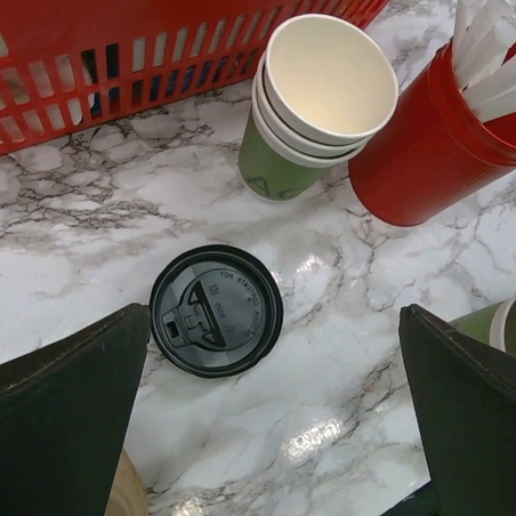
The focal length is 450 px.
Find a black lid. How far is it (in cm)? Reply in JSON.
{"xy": [216, 306], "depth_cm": 31.7}
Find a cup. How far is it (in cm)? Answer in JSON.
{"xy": [330, 83], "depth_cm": 28.8}
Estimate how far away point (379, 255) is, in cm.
41.9
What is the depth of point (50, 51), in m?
0.248
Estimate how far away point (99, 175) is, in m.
0.354
